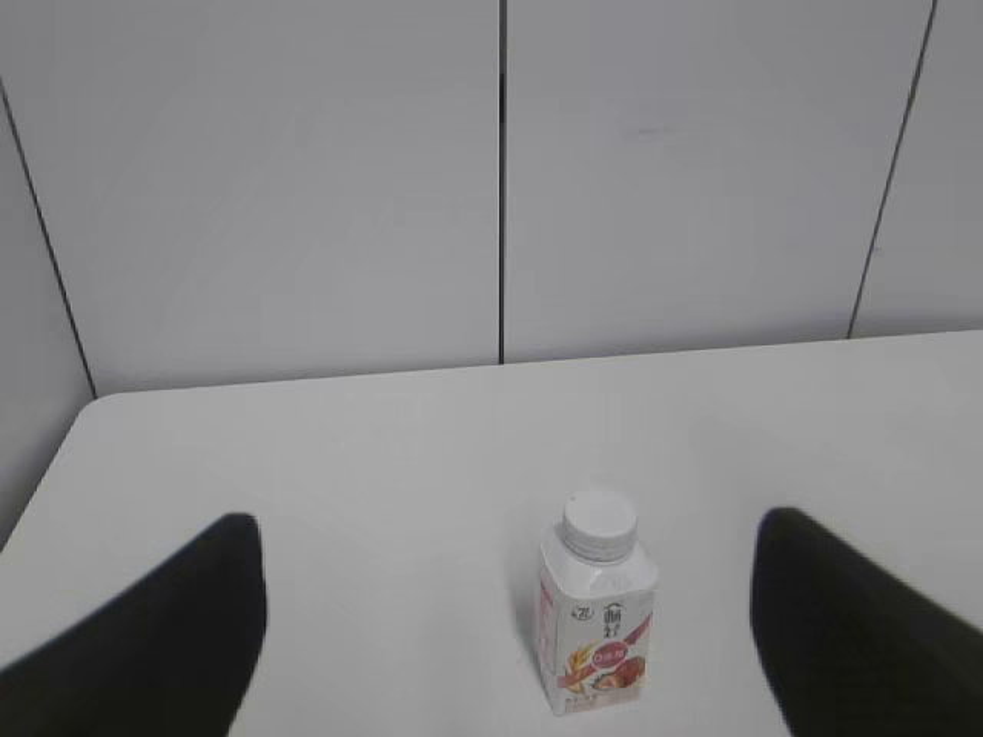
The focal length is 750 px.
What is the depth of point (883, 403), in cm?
66.8
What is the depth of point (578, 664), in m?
0.378
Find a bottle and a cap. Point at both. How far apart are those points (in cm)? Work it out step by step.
Bottle: pixel (595, 599), depth ~ 35.5 cm
Cap: pixel (599, 525), depth ~ 35.5 cm
Difference across the image ~ 3.4 cm
Depth difference = 35.5 - 35.5 = 0.0 cm
Distance = sqrt(difference across the image**2 + depth difference**2) = sqrt(3.4**2 + 0.0**2) = 3.4 cm
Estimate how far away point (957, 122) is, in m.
0.690
